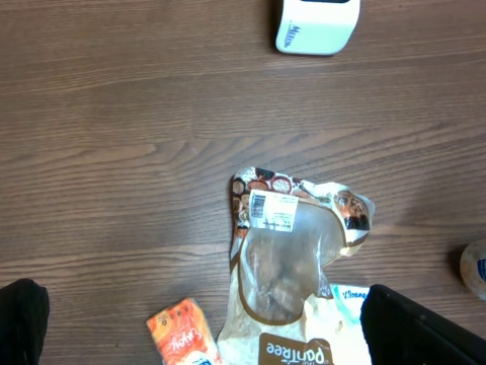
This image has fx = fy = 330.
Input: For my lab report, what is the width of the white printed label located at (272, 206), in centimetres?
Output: approximately 4.7 centimetres
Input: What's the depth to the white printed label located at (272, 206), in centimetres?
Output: approximately 32.5 centimetres
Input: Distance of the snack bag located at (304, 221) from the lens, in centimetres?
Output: approximately 31.0 centimetres
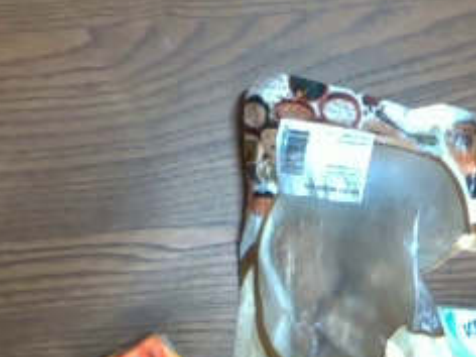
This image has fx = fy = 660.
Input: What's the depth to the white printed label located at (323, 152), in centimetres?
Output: approximately 32.5 centimetres
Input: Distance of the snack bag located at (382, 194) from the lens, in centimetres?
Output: approximately 31.2 centimetres
